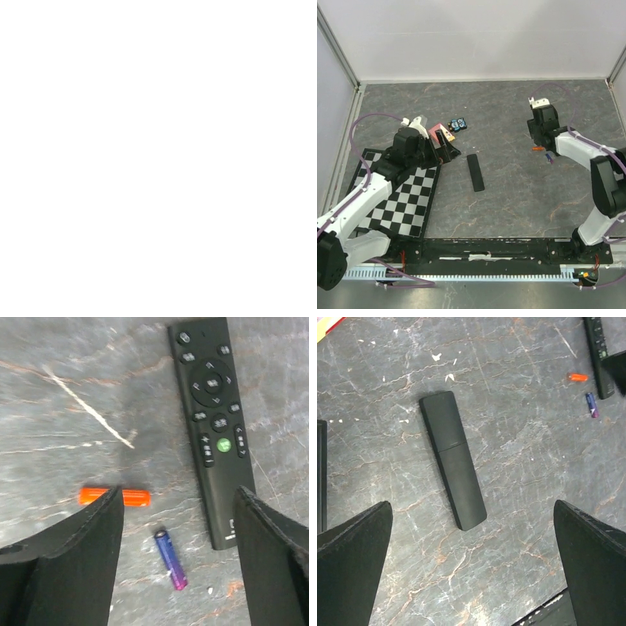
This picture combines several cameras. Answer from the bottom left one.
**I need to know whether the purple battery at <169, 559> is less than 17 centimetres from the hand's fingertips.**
Yes.

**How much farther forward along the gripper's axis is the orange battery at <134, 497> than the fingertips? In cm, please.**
Approx. 2 centimetres.

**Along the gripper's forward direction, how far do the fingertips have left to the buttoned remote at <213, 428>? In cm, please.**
Approx. 6 centimetres.

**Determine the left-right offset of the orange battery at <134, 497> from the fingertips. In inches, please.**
Left: 1 inch.

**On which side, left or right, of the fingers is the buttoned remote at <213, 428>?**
Right.

